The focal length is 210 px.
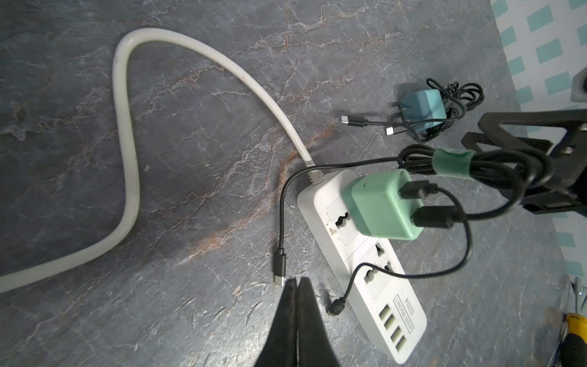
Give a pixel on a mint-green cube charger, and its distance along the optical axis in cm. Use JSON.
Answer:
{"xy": [381, 206], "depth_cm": 13.3}

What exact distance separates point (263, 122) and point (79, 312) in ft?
0.534

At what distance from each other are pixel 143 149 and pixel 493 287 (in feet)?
1.438

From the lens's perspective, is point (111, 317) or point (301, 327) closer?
point (301, 327)

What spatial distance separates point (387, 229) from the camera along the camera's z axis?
13.9 cm

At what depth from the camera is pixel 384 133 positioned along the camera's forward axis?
0.771ft

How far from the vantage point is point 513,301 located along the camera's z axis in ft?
0.995

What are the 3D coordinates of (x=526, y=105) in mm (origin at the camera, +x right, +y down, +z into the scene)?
(471, -137, 417)

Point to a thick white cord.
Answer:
[127,152]

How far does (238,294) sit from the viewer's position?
0.153m

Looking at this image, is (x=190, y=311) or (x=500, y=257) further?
(x=500, y=257)

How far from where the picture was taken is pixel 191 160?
0.150 metres

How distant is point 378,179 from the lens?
5.47 inches

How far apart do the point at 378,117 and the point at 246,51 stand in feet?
0.499

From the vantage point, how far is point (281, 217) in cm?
16.5

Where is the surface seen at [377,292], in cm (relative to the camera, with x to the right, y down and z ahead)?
(6.7, 8.9, 16.9)

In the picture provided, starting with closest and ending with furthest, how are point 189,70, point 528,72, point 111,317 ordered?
point 111,317
point 189,70
point 528,72

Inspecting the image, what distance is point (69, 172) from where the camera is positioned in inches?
4.83

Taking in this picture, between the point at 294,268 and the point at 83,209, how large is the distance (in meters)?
0.146
